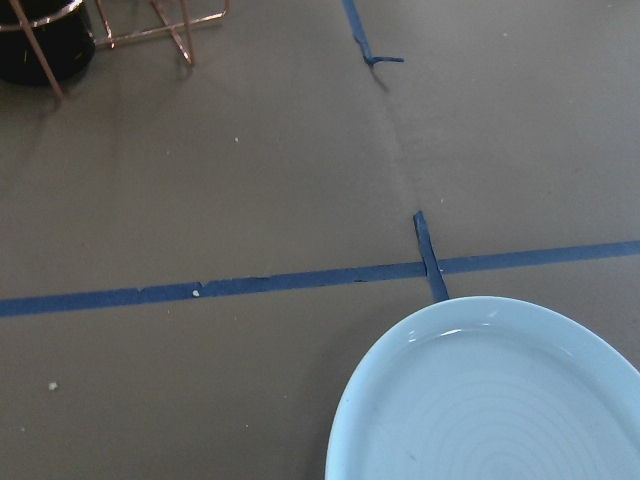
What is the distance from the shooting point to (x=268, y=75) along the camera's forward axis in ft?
1.11

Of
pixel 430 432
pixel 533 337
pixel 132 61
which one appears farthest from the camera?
pixel 132 61

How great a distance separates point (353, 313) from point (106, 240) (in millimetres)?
145

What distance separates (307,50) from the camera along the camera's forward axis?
1.175 feet

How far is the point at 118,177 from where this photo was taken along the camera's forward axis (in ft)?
0.92

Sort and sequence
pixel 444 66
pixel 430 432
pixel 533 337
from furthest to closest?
pixel 444 66, pixel 533 337, pixel 430 432

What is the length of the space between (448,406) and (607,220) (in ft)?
0.61

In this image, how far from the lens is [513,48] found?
398 mm

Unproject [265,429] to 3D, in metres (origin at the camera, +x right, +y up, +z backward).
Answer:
(-0.027, -0.091, -0.227)

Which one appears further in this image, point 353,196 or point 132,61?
point 132,61

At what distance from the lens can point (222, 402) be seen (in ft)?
0.75

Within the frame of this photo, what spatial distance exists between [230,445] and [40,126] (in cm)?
22.6

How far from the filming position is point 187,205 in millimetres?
280

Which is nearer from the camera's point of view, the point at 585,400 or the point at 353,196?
the point at 585,400

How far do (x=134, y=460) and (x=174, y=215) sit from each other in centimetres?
13.2

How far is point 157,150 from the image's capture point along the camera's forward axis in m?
0.29

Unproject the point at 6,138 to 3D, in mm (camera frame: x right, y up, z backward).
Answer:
(-192, 64, -283)

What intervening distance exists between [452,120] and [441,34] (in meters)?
0.10

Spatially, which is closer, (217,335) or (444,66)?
(217,335)

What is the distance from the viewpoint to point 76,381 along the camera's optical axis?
0.737 ft

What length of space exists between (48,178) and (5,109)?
0.06 m

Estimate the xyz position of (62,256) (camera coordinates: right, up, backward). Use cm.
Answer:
(-14.1, -0.7, -25.4)

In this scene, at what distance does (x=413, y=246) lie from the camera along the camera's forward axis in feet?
0.95
